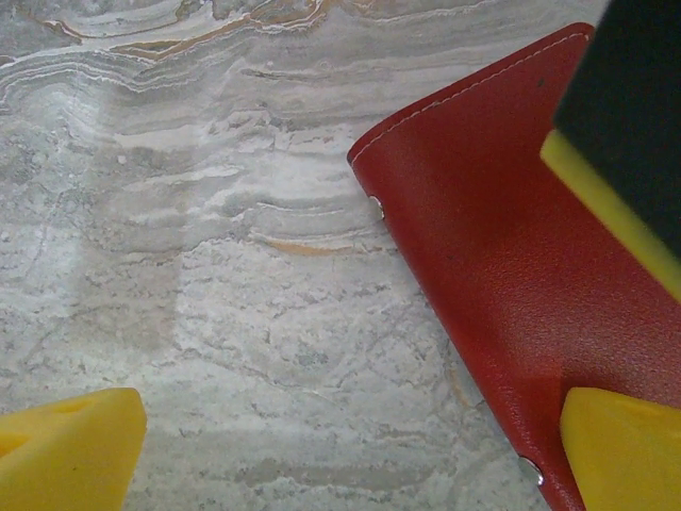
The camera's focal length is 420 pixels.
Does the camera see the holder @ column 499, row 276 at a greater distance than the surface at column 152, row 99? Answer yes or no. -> No
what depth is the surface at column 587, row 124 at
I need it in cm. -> 4.4
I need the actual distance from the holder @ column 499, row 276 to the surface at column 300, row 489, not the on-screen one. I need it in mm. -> 69
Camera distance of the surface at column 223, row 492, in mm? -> 99
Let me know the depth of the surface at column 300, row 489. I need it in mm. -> 99
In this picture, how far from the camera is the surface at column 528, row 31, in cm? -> 13.4
